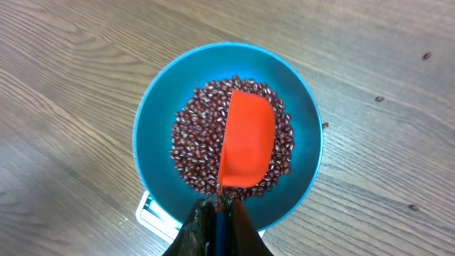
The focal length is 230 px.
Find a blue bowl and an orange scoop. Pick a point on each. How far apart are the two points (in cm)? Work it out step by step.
Blue bowl: pixel (214, 61), depth: about 22.5 cm
Orange scoop: pixel (247, 148), depth: about 12.6 cm
Offset across the image: about 7.9 cm
Depth offset = 22.5 - 12.6 = 9.9 cm
Distance = sqrt(offset across the image^2 + depth offset^2) = sqrt(7.9^2 + 9.9^2) = 12.7 cm
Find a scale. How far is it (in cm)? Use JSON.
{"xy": [153, 217], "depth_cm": 29.4}
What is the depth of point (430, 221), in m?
0.249
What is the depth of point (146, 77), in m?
0.334
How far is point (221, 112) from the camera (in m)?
0.247
